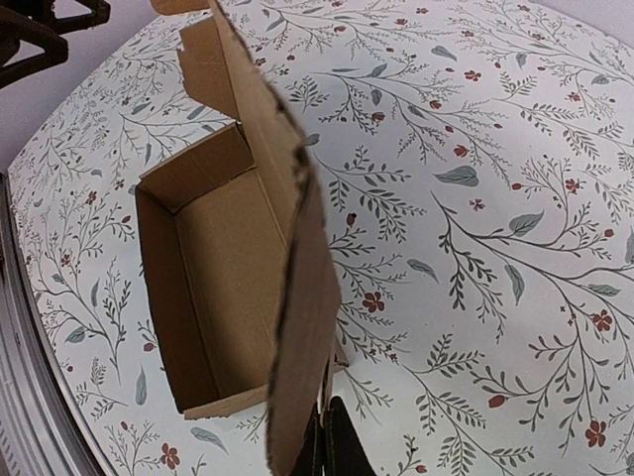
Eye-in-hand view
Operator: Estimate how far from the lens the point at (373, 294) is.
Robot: 21 cm
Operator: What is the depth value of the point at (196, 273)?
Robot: 25 cm
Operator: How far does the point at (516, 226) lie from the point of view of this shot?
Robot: 21 cm
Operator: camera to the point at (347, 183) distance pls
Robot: 26 cm
